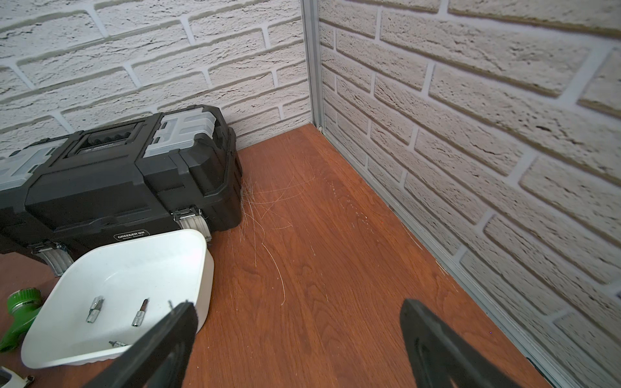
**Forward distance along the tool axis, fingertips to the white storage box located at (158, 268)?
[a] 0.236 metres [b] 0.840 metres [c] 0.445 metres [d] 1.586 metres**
a

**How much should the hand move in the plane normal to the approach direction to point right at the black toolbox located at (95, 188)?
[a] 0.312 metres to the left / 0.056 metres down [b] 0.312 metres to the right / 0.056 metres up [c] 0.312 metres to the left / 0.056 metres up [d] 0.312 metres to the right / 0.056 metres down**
a

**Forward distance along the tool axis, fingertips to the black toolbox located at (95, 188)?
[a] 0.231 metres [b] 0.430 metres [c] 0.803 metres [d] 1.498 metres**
a

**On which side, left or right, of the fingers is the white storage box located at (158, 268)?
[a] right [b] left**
b

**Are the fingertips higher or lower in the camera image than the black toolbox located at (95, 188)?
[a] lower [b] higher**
a

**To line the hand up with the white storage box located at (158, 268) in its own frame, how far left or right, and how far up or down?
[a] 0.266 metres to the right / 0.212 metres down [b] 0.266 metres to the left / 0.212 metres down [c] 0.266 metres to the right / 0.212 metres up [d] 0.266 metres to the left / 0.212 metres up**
b

